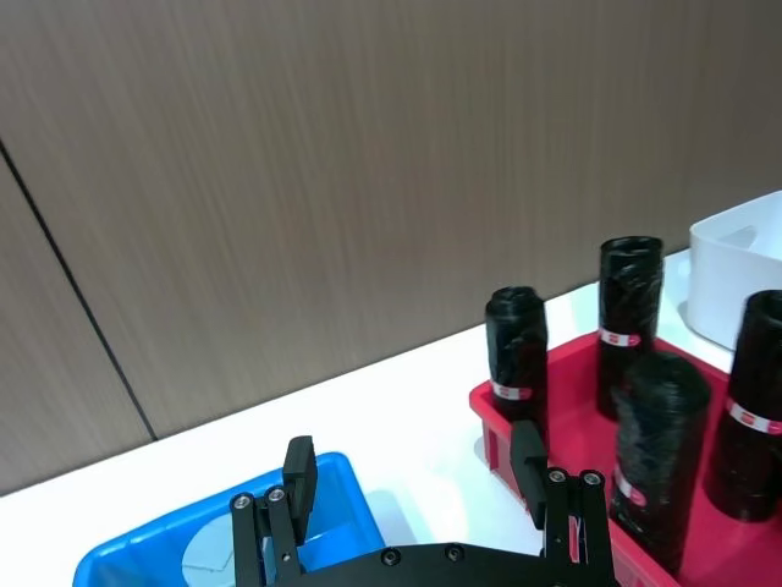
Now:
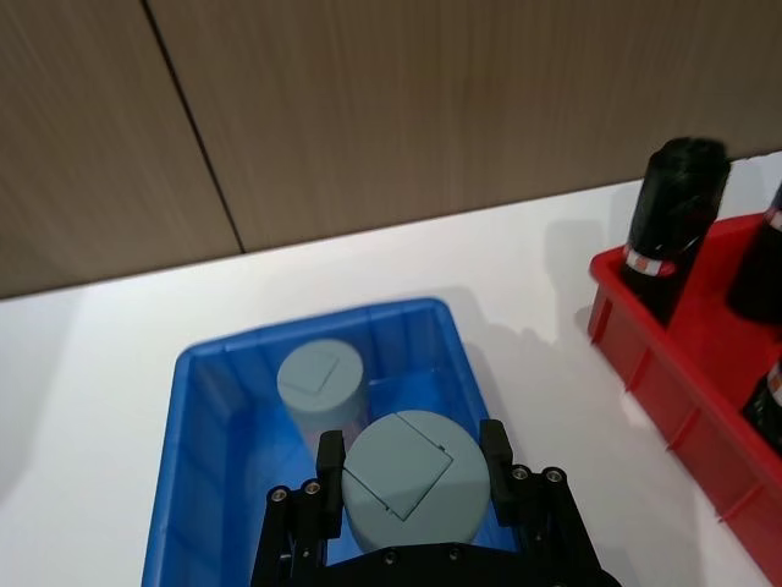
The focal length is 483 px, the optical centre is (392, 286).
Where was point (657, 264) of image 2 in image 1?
[516, 390]
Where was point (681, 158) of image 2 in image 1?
[506, 304]
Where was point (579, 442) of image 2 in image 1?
hidden
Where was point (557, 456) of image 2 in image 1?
out of view
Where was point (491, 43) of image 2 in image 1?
[361, 226]
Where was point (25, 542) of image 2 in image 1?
out of view
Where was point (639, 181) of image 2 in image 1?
hidden
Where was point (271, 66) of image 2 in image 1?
[172, 267]
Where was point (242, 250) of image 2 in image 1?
[154, 437]
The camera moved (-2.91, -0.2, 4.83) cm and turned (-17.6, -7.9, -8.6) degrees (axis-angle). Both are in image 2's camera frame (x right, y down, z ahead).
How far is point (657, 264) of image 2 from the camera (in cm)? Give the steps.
In image 1: (516, 390)
Lens distortion: small
Corrected for the turn = (516, 390) rotated by (17.6, 7.9, 8.6) degrees = (580, 264)
Disparity in x = 580 - 657 = -77 px
Pixels from centre = 580 - 392 = 188 px
Depth = (focal length * move right - pixels from centre * move ahead) / disparity = (483 * (-2.91) - 188 * 4.83) / (-77) = (-1405.53 - 908.04) / (-77) = -2313.57 / (-77) = 30.0 cm
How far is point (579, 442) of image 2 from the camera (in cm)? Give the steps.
In image 1: hidden, so can't triangulate
Depth by eye: about 31.9 cm
